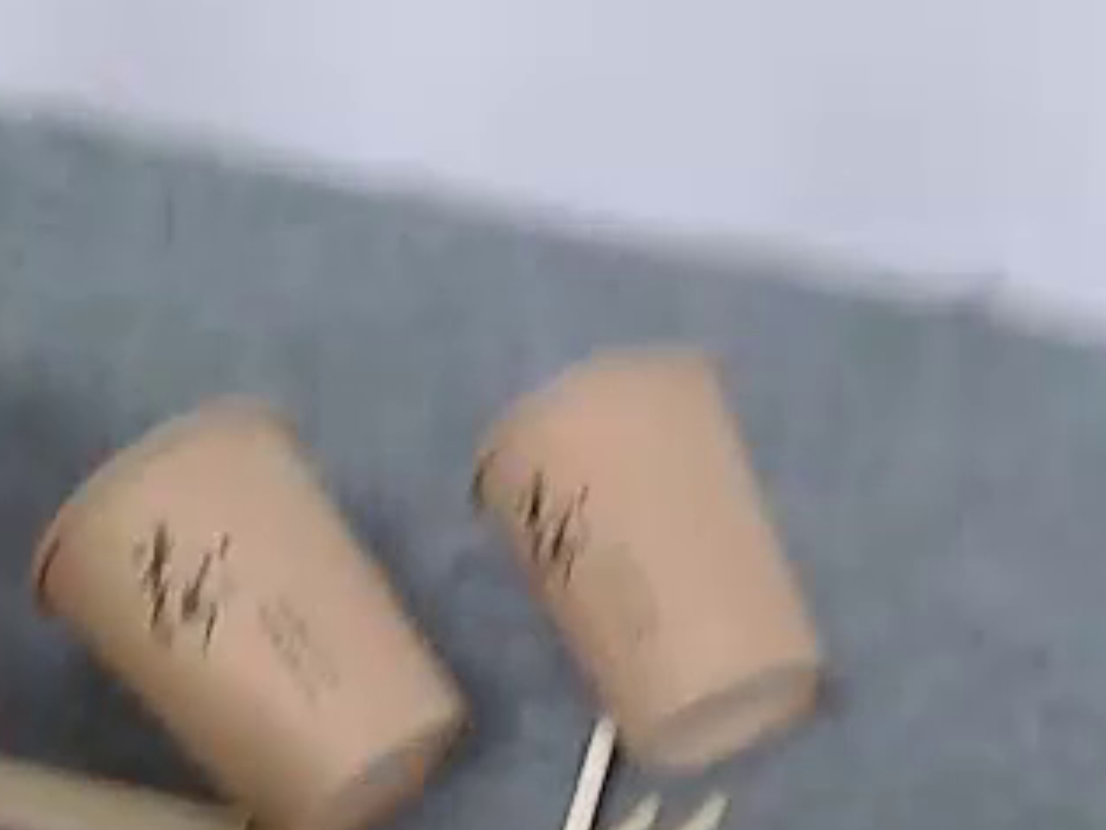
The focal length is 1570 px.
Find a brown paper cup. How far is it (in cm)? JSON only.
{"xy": [204, 562], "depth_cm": 33.9}
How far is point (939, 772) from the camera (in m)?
0.411
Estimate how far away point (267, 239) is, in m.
0.498
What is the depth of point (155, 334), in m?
0.464
